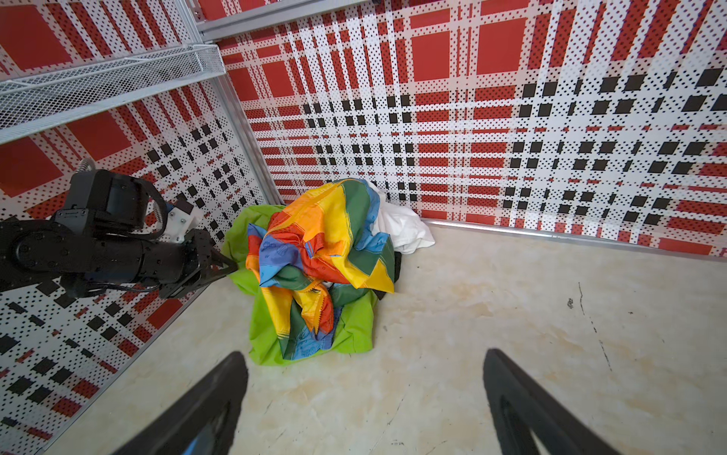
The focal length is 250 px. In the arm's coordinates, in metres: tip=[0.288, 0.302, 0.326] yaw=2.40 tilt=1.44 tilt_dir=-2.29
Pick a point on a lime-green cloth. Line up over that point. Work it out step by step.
Lime-green cloth: at (352, 337)
Where the gripper would land: below the image
Offset right in the image ≈ -0.072 m
Offset up in the image ≈ 0.197 m
Image right, in the arm's axes = (cos(yaw), sin(yaw)) = (cos(2.40), sin(2.40)) = (-0.737, 0.675)
Image up, in the arm's axes = (-sin(yaw), cos(yaw)) = (-0.675, -0.737)
Move = offset right * image right + offset up * image up = -0.072 * (-0.737, 0.675) + 0.197 * (-0.675, -0.737) = (-0.080, -0.194) m
Goal = tip + move = (0.288, 0.302) + (-0.080, -0.194) = (0.208, 0.108) m
Distance to move = sqrt((-0.080)^2 + (-0.194)^2) = 0.210 m
Lined up before the move (within 0.02 m)? 0.210 >= 0.02, so no
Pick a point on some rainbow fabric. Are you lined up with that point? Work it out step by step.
Rainbow fabric: at (316, 245)
Where the gripper would land: below the image
Offset right in the image ≈ -0.104 m
Offset up in the image ≈ 0.269 m
Image right, in the arm's axes = (cos(yaw), sin(yaw)) = (cos(2.40), sin(2.40)) = (-0.737, 0.675)
Image up, in the arm's axes = (-sin(yaw), cos(yaw)) = (-0.675, -0.737)
Move = offset right * image right + offset up * image up = -0.104 * (-0.737, 0.675) + 0.269 * (-0.675, -0.737) = (-0.105, -0.268) m
Goal = tip + move = (0.288, 0.302) + (-0.105, -0.268) = (0.183, 0.034) m
Distance to move = sqrt((-0.105)^2 + (-0.268)^2) = 0.288 m
Lined up (within 0.02 m)? 0.288 >= 0.02, so no
